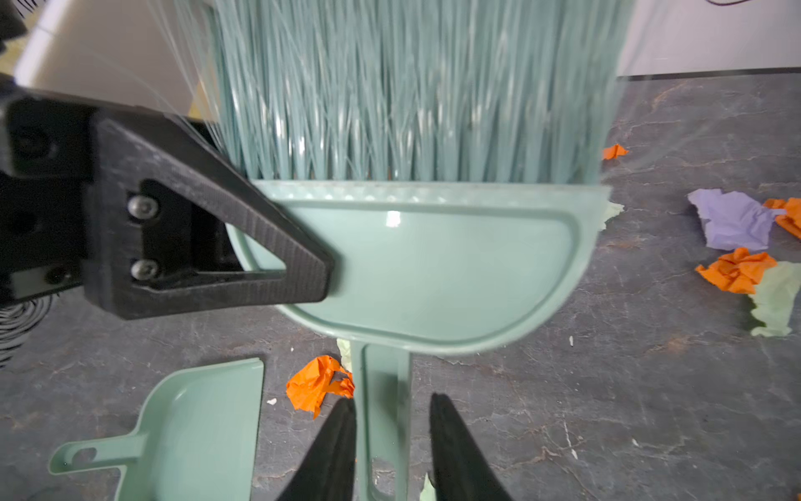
Prompt: After turning the image a quarter turn clockwise, would the brush handle @ (382,364) sit below or above the dustpan @ (185,456)?
Response: below

Prompt: Claim one: the dustpan @ (185,456) sits left of the teal brush @ (415,120). Claim two: the dustpan @ (185,456) sits right of the teal brush @ (415,120). Which claim is false, the second claim or the first claim?
Response: the second claim

Prompt: In a camera coordinate system whose z axis points into the scene, would the dustpan @ (185,456) sit at a higher z than the teal brush @ (415,120)?
Response: yes

Prompt: Would the camera flash's light be stronger by the time it reached the brush handle @ (382,364) than at the dustpan @ (185,456)?
Response: yes

